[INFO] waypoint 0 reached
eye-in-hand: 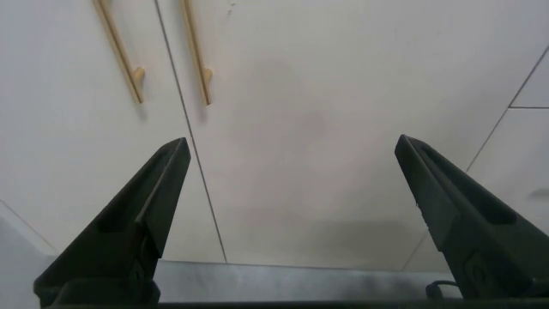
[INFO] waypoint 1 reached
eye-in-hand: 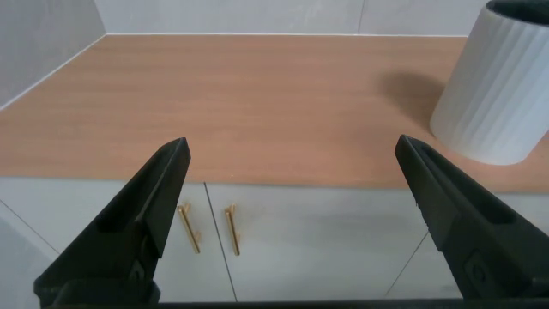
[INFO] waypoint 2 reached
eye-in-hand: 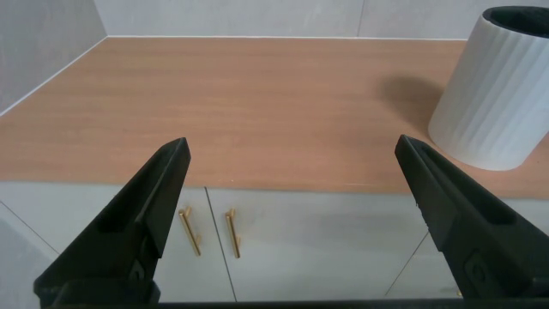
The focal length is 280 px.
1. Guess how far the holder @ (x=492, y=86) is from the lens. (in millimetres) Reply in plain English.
That's 376mm.
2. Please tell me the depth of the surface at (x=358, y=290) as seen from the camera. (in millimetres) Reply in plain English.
764mm or so.
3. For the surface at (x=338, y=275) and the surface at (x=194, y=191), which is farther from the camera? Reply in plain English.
That would be the surface at (x=338, y=275).
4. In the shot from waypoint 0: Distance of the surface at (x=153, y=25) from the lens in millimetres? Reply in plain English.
The camera is 286mm from the surface at (x=153, y=25).
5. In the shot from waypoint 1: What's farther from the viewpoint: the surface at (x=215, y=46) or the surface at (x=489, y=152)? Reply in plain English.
I think the surface at (x=215, y=46).
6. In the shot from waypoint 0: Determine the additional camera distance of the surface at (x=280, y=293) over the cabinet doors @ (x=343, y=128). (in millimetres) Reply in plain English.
356mm, approximately.
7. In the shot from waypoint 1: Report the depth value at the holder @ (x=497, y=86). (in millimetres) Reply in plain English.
Maybe 373mm.
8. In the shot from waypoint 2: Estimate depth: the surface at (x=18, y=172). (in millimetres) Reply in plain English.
I'd say 443mm.
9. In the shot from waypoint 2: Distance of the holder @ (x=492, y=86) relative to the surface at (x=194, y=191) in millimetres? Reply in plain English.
Just about 468mm.
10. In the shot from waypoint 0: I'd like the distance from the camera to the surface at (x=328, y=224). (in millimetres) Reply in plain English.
Around 522mm.
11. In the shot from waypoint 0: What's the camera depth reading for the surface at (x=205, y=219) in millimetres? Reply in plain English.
Somewhere near 528mm.
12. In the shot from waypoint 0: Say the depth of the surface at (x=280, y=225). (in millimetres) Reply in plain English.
I'd say 530mm.
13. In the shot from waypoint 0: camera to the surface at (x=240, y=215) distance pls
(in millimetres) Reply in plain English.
It's roughly 515mm from the lens.
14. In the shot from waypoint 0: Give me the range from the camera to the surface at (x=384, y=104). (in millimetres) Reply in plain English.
Somewhere near 337mm.
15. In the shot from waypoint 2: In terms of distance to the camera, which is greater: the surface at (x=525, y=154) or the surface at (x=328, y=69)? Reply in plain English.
The farther one is the surface at (x=328, y=69).
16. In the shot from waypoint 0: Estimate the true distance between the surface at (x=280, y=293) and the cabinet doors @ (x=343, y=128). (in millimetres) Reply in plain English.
Estimated: 533mm.
